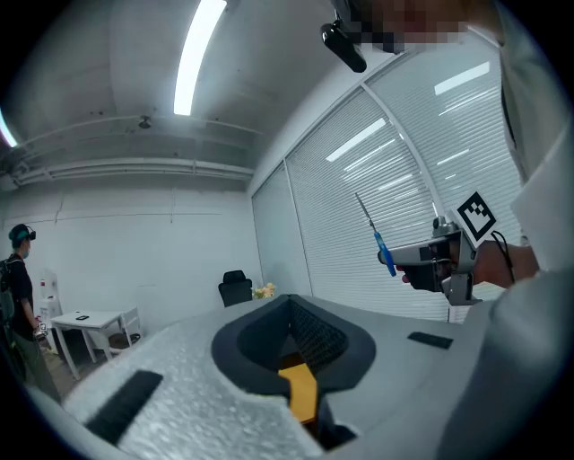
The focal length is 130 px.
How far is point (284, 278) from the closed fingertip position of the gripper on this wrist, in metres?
1.67

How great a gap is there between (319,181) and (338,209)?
32.9cm

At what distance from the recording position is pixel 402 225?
671mm

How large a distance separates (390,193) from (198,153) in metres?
2.87

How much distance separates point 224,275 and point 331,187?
2.00 m

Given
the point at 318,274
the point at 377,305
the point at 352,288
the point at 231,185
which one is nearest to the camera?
the point at 377,305

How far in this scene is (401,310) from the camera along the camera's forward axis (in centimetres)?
62.8

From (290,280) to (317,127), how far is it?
1.71 meters

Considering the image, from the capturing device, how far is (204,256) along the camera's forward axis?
78.21 inches

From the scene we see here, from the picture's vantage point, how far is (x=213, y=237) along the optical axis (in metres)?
2.14

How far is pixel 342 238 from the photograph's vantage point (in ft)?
3.33

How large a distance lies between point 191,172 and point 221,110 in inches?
48.35

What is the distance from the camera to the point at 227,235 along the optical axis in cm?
227.1

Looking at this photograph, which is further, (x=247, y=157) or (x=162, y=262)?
(x=247, y=157)

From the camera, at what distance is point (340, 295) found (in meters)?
1.01

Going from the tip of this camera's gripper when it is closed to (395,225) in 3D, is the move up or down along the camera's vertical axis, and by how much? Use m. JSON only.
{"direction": "up", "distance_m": 0.078}

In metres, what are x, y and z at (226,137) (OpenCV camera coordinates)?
(-1.087, -1.649, 2.056)

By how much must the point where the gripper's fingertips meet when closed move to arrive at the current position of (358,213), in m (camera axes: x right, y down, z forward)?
(0.506, -0.166, 0.790)

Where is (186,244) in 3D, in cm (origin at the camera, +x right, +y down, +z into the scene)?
(-159.3, 25.2, 187.2)

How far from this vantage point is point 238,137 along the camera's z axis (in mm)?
2198

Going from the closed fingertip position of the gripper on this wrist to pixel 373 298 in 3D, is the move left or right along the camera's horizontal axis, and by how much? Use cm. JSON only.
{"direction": "right", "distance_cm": 60.0}

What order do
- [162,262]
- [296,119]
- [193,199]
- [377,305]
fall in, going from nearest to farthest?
[377,305]
[296,119]
[162,262]
[193,199]

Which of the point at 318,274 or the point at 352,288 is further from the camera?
the point at 318,274

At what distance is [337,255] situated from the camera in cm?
104.9

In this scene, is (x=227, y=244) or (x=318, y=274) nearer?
(x=318, y=274)

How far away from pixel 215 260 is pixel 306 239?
1.61 meters

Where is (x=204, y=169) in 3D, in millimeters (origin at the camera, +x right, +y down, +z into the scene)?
(-1310, -959, 1876)
